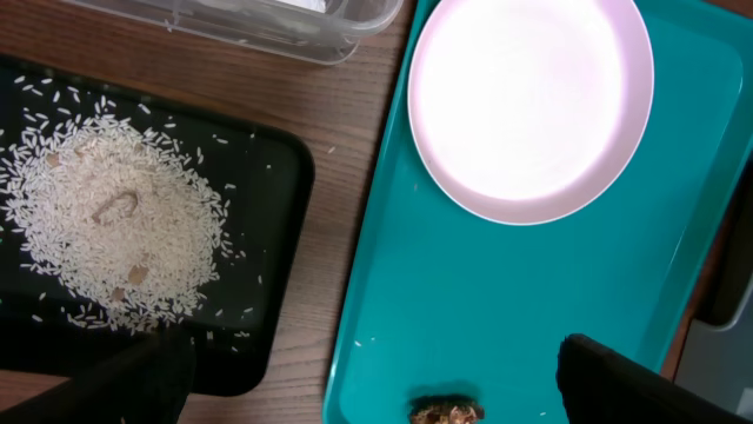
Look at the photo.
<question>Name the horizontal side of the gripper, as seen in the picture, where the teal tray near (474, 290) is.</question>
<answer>Right.</answer>
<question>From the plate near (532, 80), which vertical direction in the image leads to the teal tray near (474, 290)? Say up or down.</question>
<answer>Down.</answer>
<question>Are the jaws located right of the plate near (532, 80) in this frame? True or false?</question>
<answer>False.</answer>
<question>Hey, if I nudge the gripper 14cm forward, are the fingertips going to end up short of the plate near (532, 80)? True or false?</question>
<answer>True.</answer>
